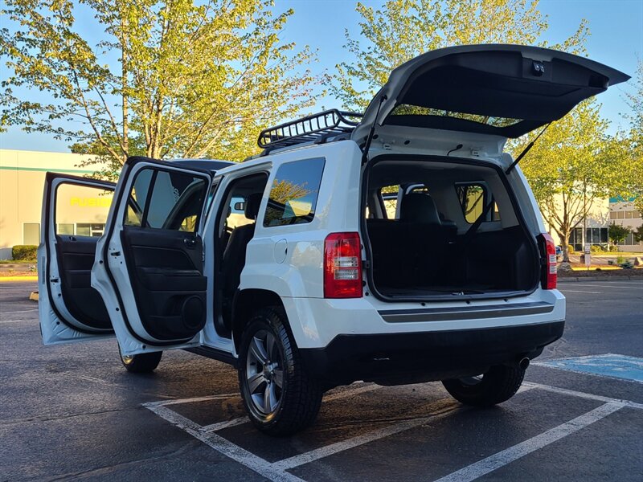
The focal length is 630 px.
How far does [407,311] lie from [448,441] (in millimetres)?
1102

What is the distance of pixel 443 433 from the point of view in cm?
450

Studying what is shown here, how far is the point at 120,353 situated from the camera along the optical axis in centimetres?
705

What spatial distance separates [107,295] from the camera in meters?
4.72

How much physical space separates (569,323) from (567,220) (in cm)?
2317

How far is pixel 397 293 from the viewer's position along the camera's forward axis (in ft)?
14.8

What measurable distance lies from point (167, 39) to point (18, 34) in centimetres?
372

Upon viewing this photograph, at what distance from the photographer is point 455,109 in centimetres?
437

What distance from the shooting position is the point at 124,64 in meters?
15.7

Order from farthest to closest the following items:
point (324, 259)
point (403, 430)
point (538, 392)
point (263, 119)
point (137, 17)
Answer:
point (263, 119) > point (137, 17) > point (538, 392) > point (403, 430) > point (324, 259)

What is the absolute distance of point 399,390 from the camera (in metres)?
5.88

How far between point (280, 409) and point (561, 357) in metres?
4.53

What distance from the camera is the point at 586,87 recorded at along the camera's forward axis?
4.21 metres

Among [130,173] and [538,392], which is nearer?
[130,173]

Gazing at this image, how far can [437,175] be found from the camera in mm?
5383

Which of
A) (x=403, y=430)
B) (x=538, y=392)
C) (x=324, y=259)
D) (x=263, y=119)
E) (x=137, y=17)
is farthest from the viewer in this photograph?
(x=263, y=119)

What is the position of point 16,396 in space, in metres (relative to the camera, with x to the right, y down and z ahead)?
(-2.70, 1.38, 5.57)

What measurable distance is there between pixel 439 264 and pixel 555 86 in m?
1.85

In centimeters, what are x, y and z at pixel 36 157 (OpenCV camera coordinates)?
(-1635, -482, 3606)

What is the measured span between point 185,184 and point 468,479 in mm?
3672

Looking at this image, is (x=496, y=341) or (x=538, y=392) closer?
(x=496, y=341)

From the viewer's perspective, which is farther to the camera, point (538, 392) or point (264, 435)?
point (538, 392)

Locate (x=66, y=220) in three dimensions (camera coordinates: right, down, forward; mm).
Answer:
(-14338, -1152, 35312)
